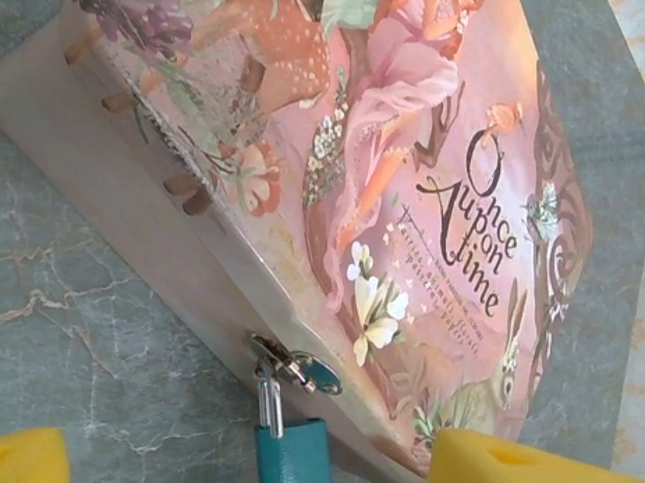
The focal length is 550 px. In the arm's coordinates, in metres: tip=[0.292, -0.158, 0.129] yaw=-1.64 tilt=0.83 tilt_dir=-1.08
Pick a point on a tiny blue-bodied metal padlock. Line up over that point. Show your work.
Tiny blue-bodied metal padlock: pixel (293, 453)
Going straight down, the gripper lands at: (10, 348)
Error right in the picture ≈ 0.069 m
Error up in the picture ≈ -0.036 m
Picture right, in the arm's axes = (cos(yaw), sin(yaw)) = (cos(-1.64), sin(-1.64)) = (-0.069, -0.998)
Picture up, in the arm's axes = (-sin(yaw), cos(yaw)) = (0.998, -0.069)
Move = error right × picture right + error up × picture up = 0.069 × (-0.069, -0.998) + (-0.036) × (0.998, -0.069) = (-0.041, -0.066) m
Goal = tip + move = (0.292, -0.158) + (-0.041, -0.066) = (0.251, -0.224) m
Distance to move = √((-0.041)² + (-0.066)²) = 0.078 m
Lined up already (within 0.02 m)? 0.078 ≥ 0.02, so no
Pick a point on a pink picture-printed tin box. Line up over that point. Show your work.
Pink picture-printed tin box: pixel (323, 85)
Going straight down, the gripper lands at: (10, 348)
Error right in the picture ≈ 0.059 m
Error up in the picture ≈ 0.078 m
Picture right, in the arm's axes = (cos(yaw), sin(yaw)) = (cos(-1.64), sin(-1.64)) = (-0.069, -0.998)
Picture up, in the arm's axes = (-sin(yaw), cos(yaw)) = (0.998, -0.069)
Move = error right × picture right + error up × picture up = 0.059 × (-0.069, -0.998) + 0.078 × (0.998, -0.069) = (0.074, -0.064) m
Goal = tip + move = (0.292, -0.158) + (0.074, -0.064) = (0.366, -0.222) m
Distance to move = √(0.074² + (-0.064)²) = 0.098 m
Lined up already (within 0.02 m)? 0.098 ≥ 0.02, so no
